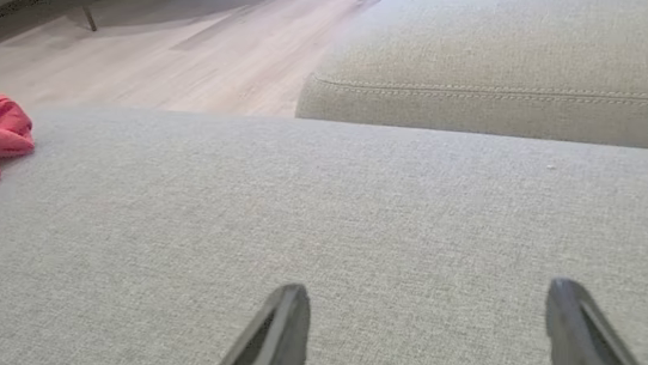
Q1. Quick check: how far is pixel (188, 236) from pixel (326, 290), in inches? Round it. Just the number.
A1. 4

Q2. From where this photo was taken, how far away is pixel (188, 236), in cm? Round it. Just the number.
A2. 31

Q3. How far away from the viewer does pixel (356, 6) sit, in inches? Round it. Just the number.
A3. 84

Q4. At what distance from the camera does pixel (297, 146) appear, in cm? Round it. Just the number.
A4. 40

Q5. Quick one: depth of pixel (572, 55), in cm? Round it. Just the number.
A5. 52

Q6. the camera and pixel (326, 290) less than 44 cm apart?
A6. yep

